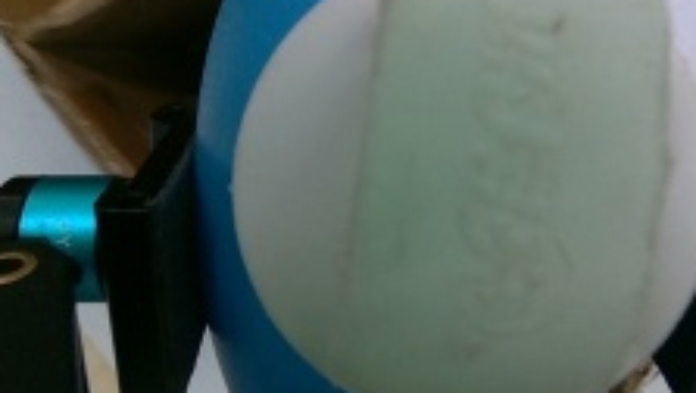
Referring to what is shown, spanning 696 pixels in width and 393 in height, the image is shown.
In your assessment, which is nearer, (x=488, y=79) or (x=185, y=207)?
(x=488, y=79)

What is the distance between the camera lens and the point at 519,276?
0.060 m

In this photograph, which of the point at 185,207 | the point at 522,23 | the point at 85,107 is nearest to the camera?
the point at 522,23

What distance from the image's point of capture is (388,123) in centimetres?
5.6

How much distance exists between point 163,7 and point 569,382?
15.0cm

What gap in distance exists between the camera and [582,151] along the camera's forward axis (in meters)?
0.056

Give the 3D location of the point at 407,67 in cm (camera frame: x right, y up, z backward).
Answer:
(0.5, 1.1, -5.4)

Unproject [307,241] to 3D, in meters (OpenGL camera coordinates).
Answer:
(-0.004, -0.004, -0.063)

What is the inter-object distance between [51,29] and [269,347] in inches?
3.69

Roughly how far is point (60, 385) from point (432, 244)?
0.033m

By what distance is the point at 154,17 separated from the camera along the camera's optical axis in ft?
0.594

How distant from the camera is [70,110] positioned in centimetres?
14.0

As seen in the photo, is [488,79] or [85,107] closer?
[488,79]

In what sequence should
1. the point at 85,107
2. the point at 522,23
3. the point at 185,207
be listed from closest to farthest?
the point at 522,23
the point at 185,207
the point at 85,107

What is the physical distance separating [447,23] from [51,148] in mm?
293

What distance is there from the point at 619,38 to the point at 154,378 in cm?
6.5

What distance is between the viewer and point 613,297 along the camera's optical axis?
61mm

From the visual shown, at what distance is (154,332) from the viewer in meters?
0.083

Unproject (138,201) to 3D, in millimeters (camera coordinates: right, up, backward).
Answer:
(-24, 0, -79)

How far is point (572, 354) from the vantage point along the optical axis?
6.2 cm

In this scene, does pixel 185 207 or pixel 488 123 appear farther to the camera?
pixel 185 207

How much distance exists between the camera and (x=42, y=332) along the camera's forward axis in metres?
0.064

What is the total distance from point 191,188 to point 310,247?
0.033 metres
